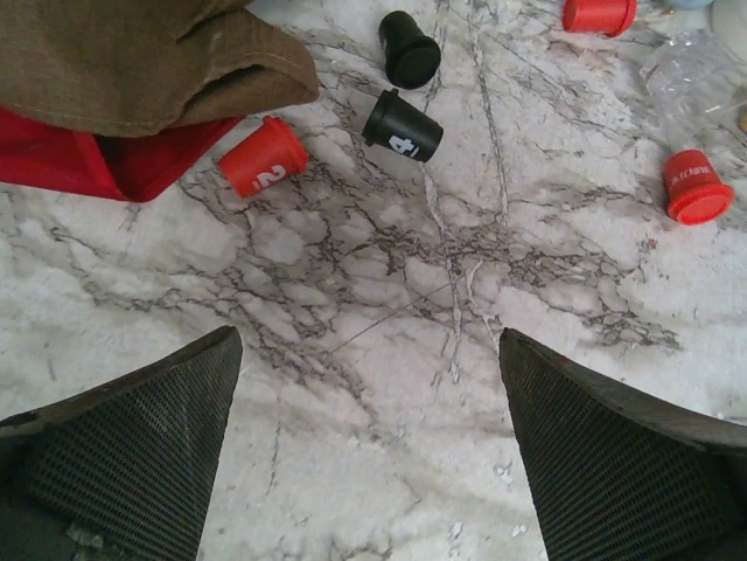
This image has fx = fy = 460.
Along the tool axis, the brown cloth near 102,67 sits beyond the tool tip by 16 cm.
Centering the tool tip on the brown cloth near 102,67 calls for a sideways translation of 14 cm left.
